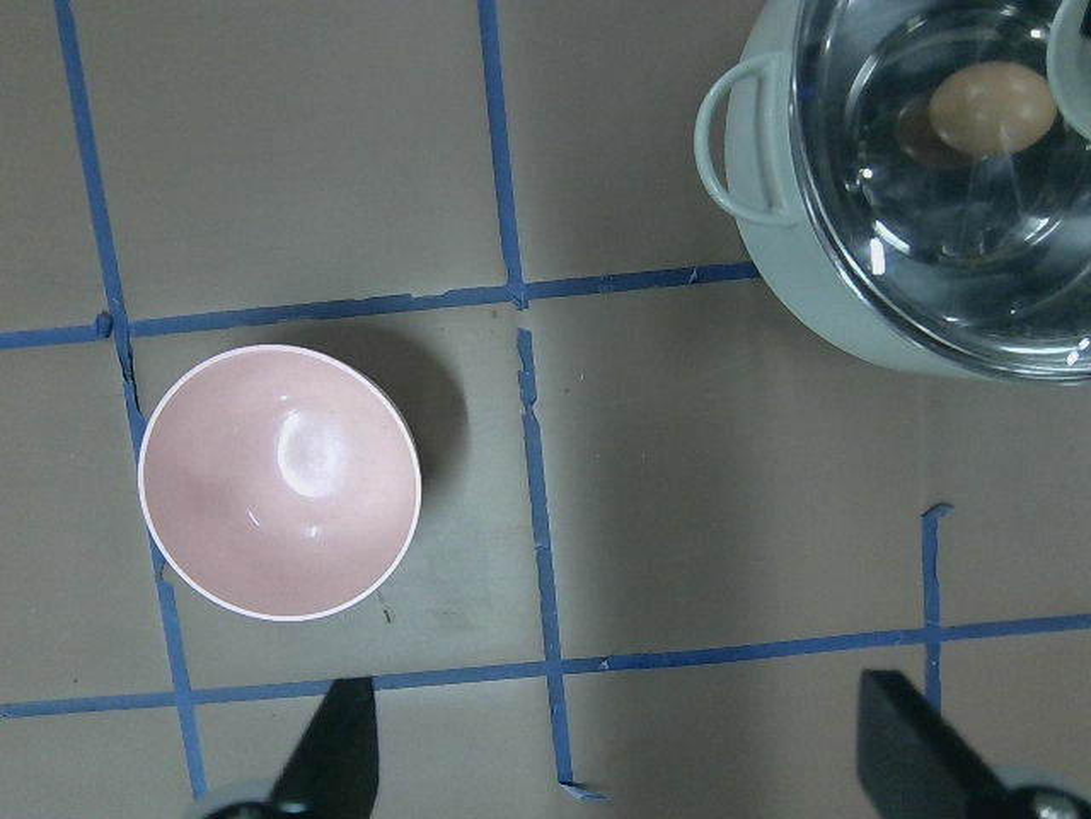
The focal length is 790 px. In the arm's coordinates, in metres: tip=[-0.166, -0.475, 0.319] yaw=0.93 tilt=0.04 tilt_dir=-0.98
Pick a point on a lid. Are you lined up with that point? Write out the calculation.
Lid: pixel (945, 171)
Where the gripper would land: (578, 429)
Gap right in the image ~ 0.188 m
Gap up in the image ~ 0.141 m
Image right, in the arm's axes = (cos(yaw), sin(yaw)) = (cos(0.93), sin(0.93)) = (0.598, 0.802)
Image up, in the arm's axes = (-sin(yaw), cos(yaw)) = (-0.802, 0.598)
Move = gap right * image right + gap up * image up = 0.188 * (0.598, 0.802) + 0.141 * (-0.802, 0.598) = (-0.001, 0.235) m
New position = tip + move = (-0.166, -0.475) + (-0.001, 0.235) = (-0.167, -0.240) m
Distance to move = sqrt((-0.001)**2 + 0.235**2) = 0.235 m
Lined up (within 0.02 m)? 0.235 >= 0.02, so no
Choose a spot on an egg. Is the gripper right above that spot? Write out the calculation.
Egg: pixel (991, 110)
Where the gripper would land: (578, 429)
Gap right in the image ~ 0.192 m
Gap up in the image ~ 0.163 m
Image right, in the arm's axes = (cos(yaw), sin(yaw)) = (cos(0.93), sin(0.93)) = (0.598, 0.802)
Image up, in the arm's axes = (-sin(yaw), cos(yaw)) = (-0.802, 0.598)
Move = gap right * image right + gap up * image up = 0.192 * (0.598, 0.802) + 0.163 * (-0.802, 0.598) = (-0.016, 0.251) m
New position = tip + move = (-0.166, -0.475) + (-0.016, 0.251) = (-0.182, -0.224) m
Distance to move = sqrt((-0.016)**2 + 0.251**2) = 0.252 m
Lined up (within 0.02 m)? 0.252 >= 0.02, so no
